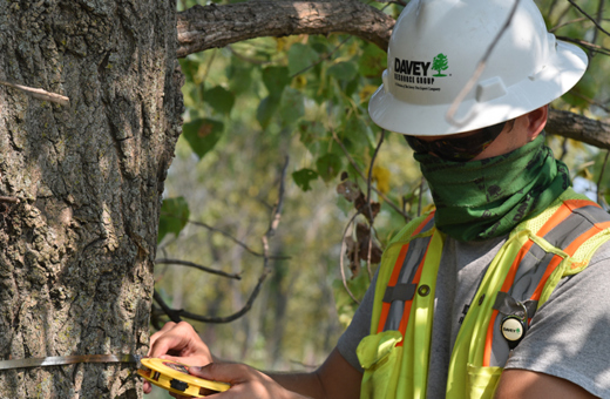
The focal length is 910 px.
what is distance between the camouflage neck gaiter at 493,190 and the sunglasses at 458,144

7.5 centimetres

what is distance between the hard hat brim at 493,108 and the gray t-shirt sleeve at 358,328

39.6 centimetres

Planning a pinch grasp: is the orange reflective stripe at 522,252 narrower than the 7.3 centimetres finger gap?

yes

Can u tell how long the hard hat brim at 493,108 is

28.2 centimetres

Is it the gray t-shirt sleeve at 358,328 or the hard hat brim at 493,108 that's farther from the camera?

the gray t-shirt sleeve

